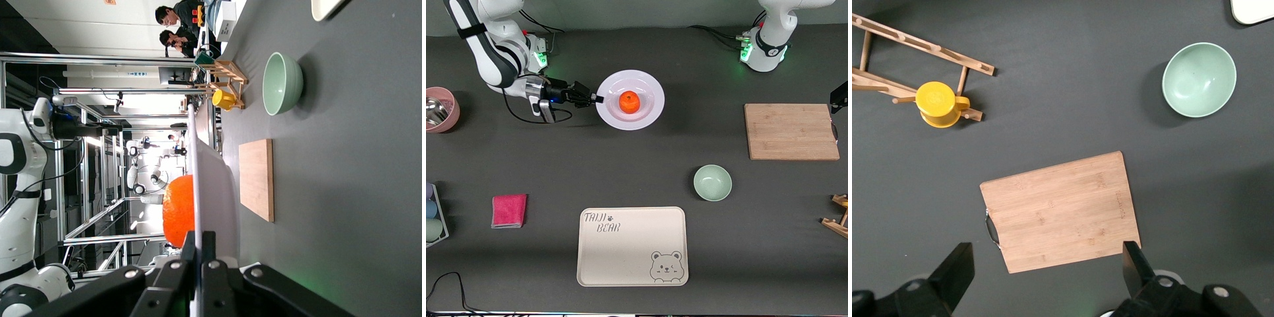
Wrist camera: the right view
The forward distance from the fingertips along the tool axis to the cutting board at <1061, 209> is 418 mm.
